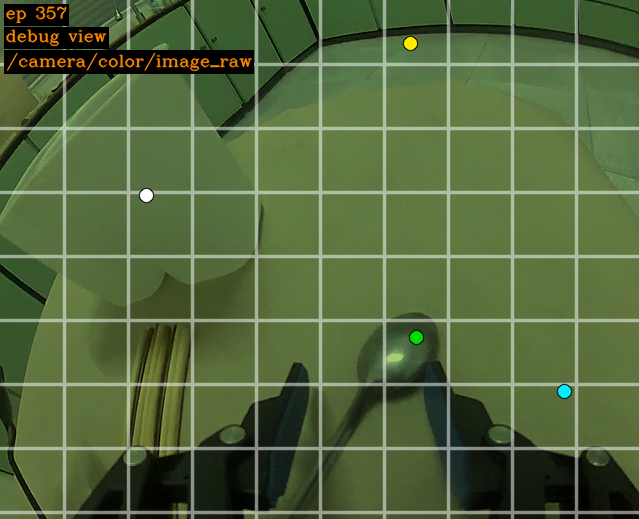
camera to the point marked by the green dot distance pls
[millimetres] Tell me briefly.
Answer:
Looks like 119 mm.
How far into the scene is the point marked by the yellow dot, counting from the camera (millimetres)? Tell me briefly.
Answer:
About 1584 mm from the camera.
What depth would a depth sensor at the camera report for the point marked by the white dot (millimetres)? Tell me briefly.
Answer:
It's 134 mm away.
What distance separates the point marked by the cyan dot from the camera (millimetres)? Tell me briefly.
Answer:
It's 92 mm away.
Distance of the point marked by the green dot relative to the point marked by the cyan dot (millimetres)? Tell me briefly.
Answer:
62 mm or so.
